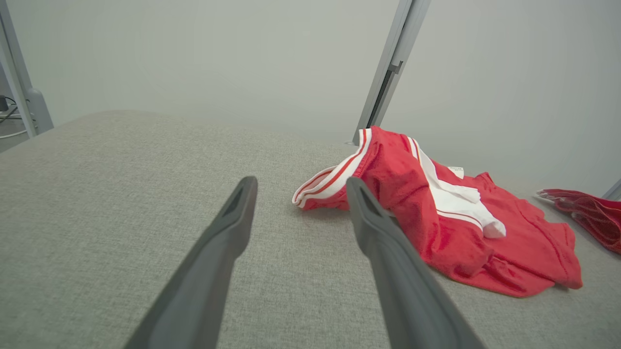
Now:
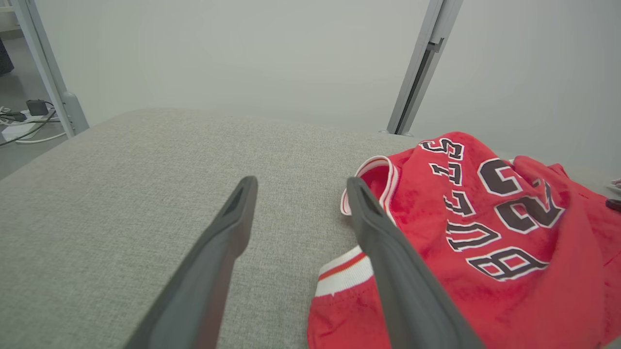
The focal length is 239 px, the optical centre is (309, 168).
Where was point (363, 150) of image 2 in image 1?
[321, 158]
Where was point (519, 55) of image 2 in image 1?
[468, 79]
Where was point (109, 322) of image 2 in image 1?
[73, 299]
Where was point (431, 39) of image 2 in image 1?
[391, 62]
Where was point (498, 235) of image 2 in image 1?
moved
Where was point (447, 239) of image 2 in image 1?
hidden
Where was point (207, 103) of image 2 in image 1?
[179, 107]
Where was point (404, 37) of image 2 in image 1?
[368, 57]
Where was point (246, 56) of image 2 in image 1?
[220, 65]
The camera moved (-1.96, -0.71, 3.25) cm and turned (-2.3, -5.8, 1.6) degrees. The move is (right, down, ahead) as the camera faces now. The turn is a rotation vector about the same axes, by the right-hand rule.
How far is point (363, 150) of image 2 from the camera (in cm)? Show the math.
Match in image 1: (321, 158)
Lens distortion: small
With the camera's turn undone = (321, 158) rotated by (2.3, 5.8, -1.6) degrees = (345, 148)
Shift in x = 345 - 363 = -18 px
Pixels from centre = 345 - 309 = 36 px
Depth = (focal length · move right - pixels from centre · move ahead) / shift = (239 · (-1.96) - 36 · 3.25) / (-18) = (-468.44 - 117) / (-18) = -585.44 / (-18) = 32.5 cm
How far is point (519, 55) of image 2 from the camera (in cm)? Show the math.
Match in image 1: (468, 79)
Lens distortion: too large to triangulate
Depth by eye ≈ 57.1 cm
